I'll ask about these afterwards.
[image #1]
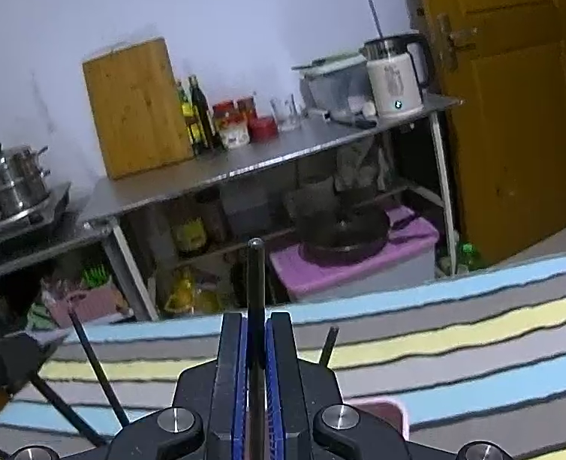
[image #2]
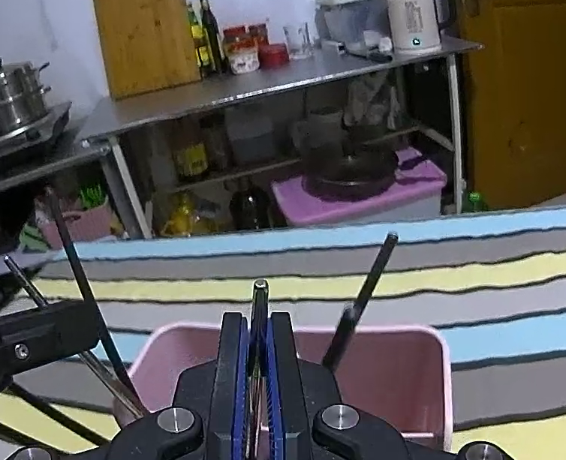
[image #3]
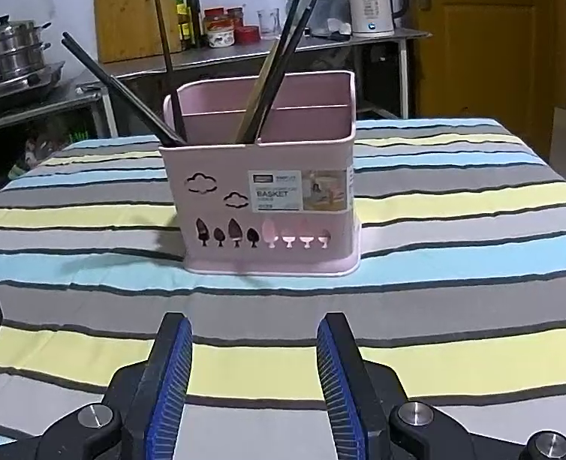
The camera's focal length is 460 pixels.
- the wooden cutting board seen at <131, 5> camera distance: 1.5 metres
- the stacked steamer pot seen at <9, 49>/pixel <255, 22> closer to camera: The stacked steamer pot seen at <9, 49>
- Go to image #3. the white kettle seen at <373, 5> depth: 1.4 metres
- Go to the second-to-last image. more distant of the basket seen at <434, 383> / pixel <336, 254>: Pixel <336, 254>
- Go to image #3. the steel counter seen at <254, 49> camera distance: 1.4 metres
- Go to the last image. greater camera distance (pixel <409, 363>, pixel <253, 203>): Pixel <253, 203>
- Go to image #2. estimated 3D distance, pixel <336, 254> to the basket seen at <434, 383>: 0.3 metres
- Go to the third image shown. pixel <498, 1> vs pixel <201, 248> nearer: Pixel <201, 248>
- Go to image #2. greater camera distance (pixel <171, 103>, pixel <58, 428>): Pixel <171, 103>
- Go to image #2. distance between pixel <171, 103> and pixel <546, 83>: 1.3 metres
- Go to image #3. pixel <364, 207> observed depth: 0.4 metres
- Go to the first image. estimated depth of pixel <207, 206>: 1.6 metres
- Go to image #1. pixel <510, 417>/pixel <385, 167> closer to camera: Pixel <510, 417>
